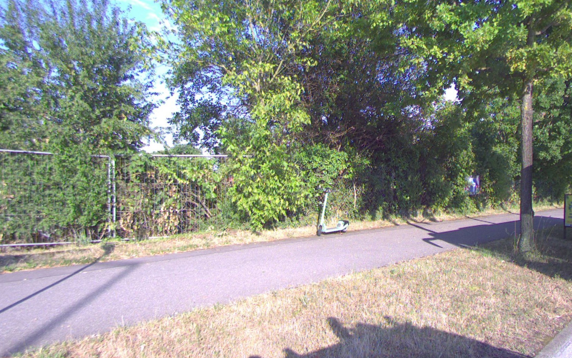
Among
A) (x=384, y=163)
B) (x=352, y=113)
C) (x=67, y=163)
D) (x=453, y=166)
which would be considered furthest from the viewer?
(x=453, y=166)

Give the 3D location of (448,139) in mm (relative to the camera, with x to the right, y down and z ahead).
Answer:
(6060, -1424, 14143)

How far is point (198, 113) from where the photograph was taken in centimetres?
1075

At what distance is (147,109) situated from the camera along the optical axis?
989cm

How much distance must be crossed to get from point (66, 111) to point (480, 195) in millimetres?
16984

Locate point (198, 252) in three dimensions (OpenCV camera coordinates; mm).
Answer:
(-1578, 1290, 7078)

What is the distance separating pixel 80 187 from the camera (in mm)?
8217

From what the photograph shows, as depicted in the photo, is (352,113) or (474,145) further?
(474,145)

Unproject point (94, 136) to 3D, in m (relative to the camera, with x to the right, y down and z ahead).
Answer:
(-4.20, -0.90, 8.80)

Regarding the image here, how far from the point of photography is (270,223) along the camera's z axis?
9418mm

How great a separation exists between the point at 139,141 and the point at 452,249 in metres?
7.20

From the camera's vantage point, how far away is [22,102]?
8.15 m

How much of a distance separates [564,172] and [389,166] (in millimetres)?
21377

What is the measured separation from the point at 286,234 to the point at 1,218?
22.1 ft

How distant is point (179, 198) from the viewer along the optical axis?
1077 centimetres

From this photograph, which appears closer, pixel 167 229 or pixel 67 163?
pixel 67 163

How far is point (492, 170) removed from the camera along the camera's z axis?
19.5 m

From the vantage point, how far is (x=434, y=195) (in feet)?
49.4

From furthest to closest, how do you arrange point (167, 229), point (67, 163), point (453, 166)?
point (453, 166), point (167, 229), point (67, 163)

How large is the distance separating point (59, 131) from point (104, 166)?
3.86 feet

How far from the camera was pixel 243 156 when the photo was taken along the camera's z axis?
9.12 m

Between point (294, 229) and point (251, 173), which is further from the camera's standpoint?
point (294, 229)

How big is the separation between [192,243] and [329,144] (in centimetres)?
537
